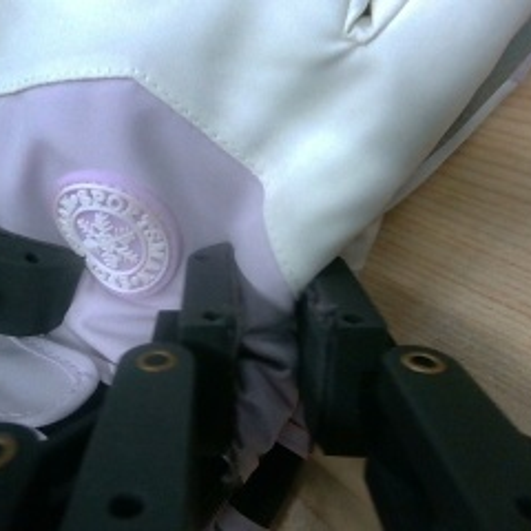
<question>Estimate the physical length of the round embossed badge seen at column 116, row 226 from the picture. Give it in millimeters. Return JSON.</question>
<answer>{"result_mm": 29}</answer>
